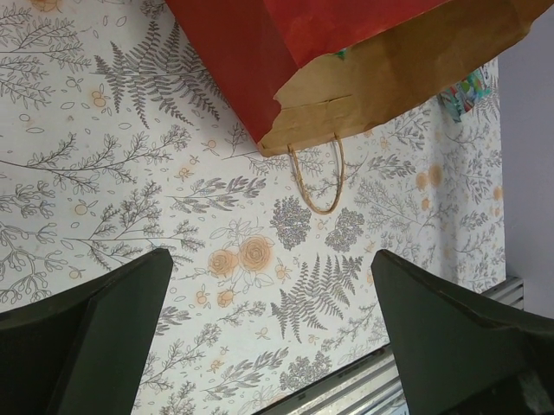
1. Along the approach axis only, how far from the fingertips to the bag at (299, 95)? Give it in millimetres. Return JSON.
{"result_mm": 282}
2. Along the approach axis only, how far from the fingertips to the beige handle? Give it in millimetres. Return JSON.
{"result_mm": 192}
3. Relative to where the hand is now, is the beige handle left or right? Return JSON.
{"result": "right"}
